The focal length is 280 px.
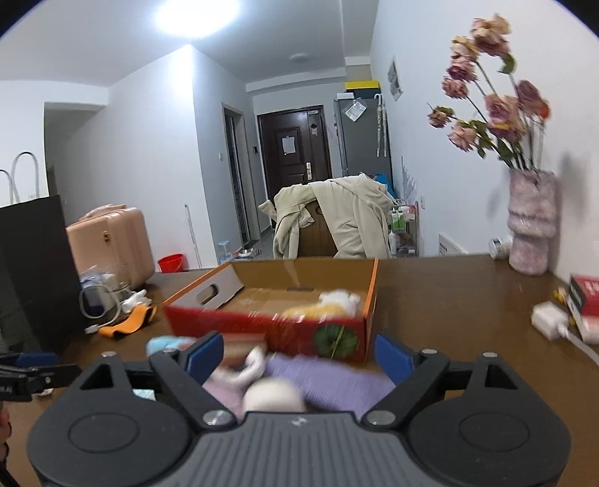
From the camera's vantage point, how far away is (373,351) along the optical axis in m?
0.356

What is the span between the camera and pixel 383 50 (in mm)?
1891

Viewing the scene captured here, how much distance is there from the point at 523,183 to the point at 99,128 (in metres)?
4.063

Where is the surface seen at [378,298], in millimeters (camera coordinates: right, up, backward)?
(142, -51, -495)

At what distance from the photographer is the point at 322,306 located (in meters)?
0.379

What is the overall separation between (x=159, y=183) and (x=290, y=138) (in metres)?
2.533

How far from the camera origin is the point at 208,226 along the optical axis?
2.813m

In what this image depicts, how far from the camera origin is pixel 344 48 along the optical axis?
8.435ft

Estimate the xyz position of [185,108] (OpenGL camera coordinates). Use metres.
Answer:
(-1.215, 1.703, -2.373)

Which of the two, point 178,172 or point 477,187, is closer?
point 477,187

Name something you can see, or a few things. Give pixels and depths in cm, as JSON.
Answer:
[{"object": "purple cloth", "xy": [330, 378], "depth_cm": 26.5}, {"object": "white ball", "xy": [271, 397], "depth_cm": 22.9}]

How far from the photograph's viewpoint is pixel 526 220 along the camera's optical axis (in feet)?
1.459

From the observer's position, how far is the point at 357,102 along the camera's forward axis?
8.338 ft

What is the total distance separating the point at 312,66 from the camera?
3429 millimetres

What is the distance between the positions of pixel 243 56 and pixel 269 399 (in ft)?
12.827

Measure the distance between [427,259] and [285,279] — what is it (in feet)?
1.172

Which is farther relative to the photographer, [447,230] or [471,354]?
[447,230]

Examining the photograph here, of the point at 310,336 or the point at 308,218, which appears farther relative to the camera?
the point at 308,218
